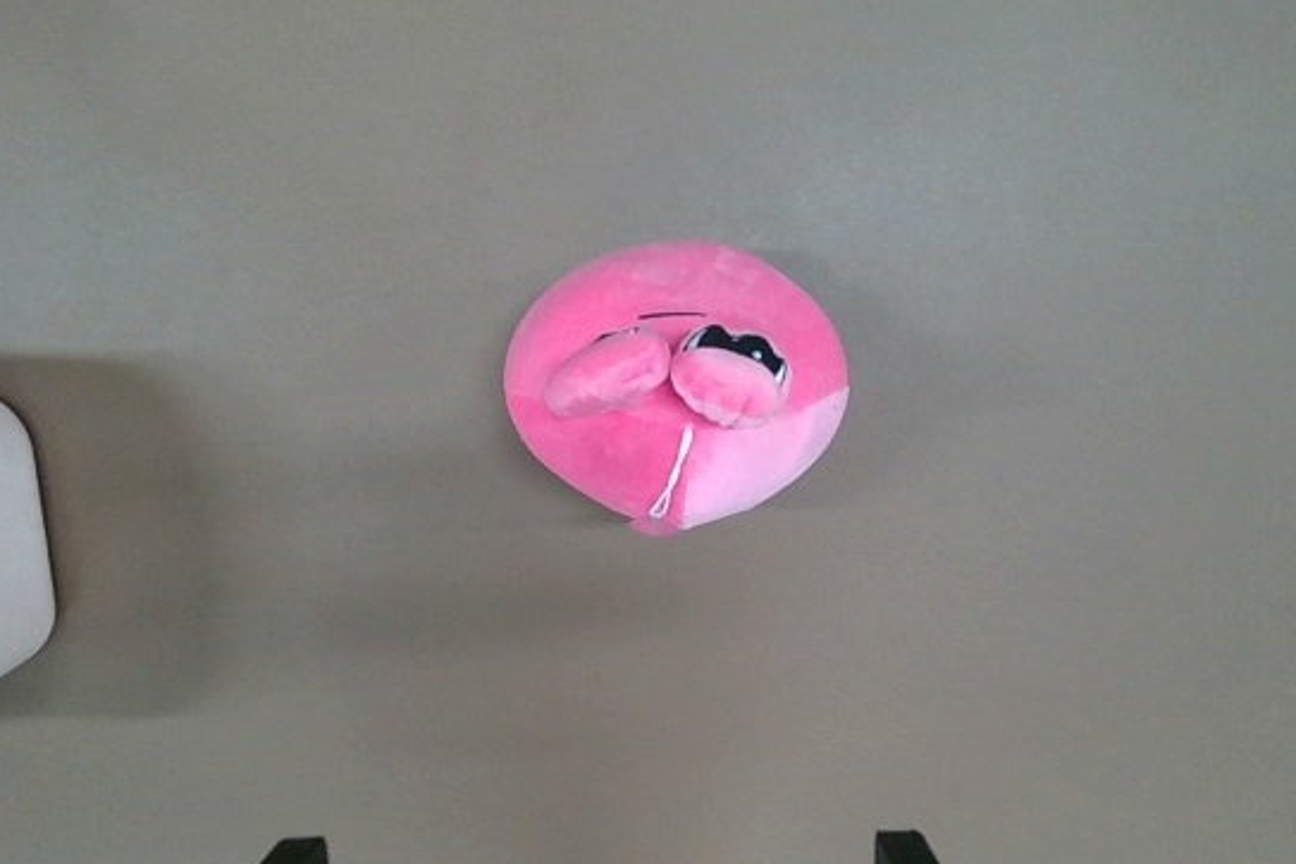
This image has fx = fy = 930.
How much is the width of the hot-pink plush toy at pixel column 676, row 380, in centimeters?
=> 16.1 cm.
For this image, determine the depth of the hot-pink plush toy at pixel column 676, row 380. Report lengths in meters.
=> 0.425 m.
